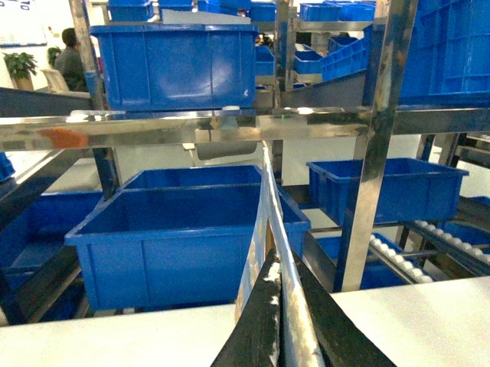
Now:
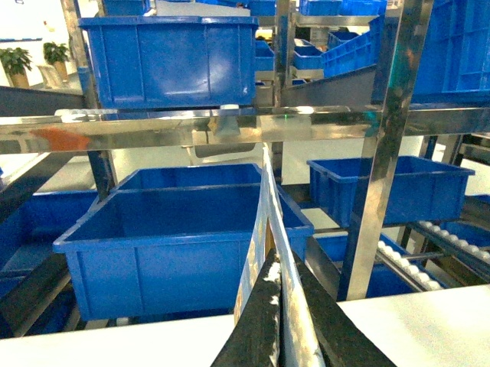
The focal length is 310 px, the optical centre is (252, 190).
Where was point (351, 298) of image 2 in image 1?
[346, 289]
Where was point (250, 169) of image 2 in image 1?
[251, 170]
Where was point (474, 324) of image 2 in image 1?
[461, 313]
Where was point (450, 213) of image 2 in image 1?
[445, 213]
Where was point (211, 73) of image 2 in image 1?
[214, 77]
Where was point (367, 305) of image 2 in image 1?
[361, 297]
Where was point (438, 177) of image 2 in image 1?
[433, 178]
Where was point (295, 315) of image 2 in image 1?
on the gripper
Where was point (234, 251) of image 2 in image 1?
[235, 244]
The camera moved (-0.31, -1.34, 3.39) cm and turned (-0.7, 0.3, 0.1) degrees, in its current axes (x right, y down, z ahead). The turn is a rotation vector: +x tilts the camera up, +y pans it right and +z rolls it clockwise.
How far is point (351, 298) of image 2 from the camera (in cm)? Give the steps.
Match in image 1: (346, 289)
Lens distortion: small
Without the rotation = (346, 289) rotated by (0.7, -0.3, -0.1) degrees = (344, 285)
Disparity in y = 285 - 298 = -13 px
Pixels from centre = 285 - 190 = 95 px
Depth = (focal length * move down - pixels from centre * move ahead) / disparity = (310 * (-1.34) - 95 * 3.39) / (-13) = (-415.4 - 322.05) / (-13) = -737.45 / (-13) = 56.7 cm
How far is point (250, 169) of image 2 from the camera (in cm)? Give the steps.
Match in image 1: (251, 170)
Lens distortion: small
Without the rotation = (251, 170) rotated by (0.7, -0.3, -0.1) degrees = (249, 166)
Disparity in y = 166 - 169 = -3 px, too small to triangulate
Depth by eye ~ 115.6 cm
